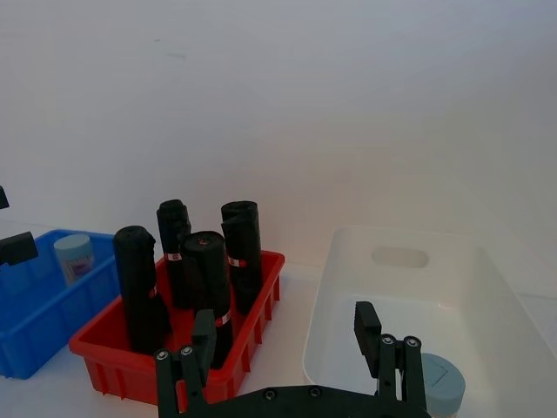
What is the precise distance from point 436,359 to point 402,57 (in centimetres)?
37.8

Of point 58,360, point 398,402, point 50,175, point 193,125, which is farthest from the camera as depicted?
point 50,175

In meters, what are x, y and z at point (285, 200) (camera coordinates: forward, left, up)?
(0.592, -0.014, 0.015)

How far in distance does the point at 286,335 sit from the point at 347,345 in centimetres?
8.1

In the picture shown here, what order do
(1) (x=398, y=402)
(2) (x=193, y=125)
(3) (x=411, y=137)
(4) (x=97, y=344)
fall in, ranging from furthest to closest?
(2) (x=193, y=125)
(3) (x=411, y=137)
(4) (x=97, y=344)
(1) (x=398, y=402)

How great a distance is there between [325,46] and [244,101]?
147 millimetres

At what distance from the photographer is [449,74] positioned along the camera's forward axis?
17.95 inches

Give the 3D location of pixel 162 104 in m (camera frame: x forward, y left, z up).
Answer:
(0.589, 0.198, 0.180)

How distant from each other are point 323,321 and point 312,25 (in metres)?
0.400

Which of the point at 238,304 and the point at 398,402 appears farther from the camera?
the point at 238,304

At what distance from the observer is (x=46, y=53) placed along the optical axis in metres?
0.613

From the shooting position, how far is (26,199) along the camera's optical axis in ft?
2.512

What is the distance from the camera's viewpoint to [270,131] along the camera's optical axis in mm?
553

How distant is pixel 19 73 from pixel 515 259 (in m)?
0.925

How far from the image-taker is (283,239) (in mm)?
622

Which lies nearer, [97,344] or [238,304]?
[97,344]

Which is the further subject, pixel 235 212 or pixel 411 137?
pixel 411 137

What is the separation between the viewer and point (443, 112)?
1.557 ft

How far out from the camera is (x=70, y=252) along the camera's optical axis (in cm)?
51.2

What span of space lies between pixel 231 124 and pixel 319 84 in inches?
6.17

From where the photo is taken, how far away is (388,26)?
455 mm

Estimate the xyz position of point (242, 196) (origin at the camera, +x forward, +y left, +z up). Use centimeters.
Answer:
(61.2, 6.2, 2.3)

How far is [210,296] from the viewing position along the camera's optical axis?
354mm
